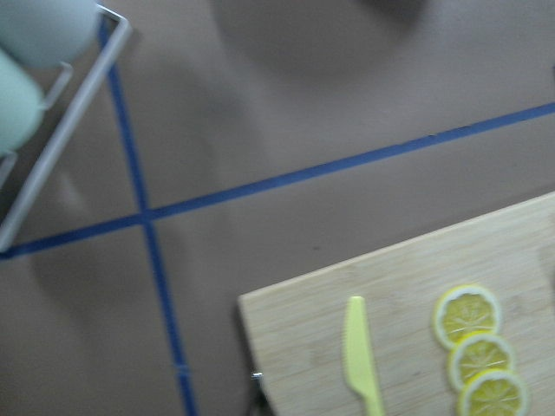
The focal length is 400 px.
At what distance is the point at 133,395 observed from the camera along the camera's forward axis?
339mm

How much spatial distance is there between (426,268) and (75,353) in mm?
309

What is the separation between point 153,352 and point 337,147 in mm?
243

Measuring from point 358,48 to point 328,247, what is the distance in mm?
190

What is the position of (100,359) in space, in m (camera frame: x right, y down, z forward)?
(-0.150, 0.127, 0.341)

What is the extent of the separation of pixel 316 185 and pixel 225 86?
12.4 cm

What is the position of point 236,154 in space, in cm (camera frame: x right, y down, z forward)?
(-3.7, -5.0, 36.4)

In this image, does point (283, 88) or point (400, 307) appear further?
point (283, 88)

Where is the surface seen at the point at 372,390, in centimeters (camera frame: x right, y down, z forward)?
(7.9, 15.1, 33.5)

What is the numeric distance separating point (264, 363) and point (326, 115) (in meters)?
0.23

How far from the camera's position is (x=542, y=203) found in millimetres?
373

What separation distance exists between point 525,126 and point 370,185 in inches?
6.42

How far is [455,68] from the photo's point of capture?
0.39 metres

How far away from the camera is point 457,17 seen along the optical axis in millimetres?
387

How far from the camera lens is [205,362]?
34.5 cm

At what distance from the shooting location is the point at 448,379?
341mm

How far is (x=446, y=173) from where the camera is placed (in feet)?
1.23

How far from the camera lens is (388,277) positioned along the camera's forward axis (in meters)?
0.35

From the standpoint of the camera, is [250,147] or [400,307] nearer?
[400,307]

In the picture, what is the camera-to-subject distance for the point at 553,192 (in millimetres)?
377
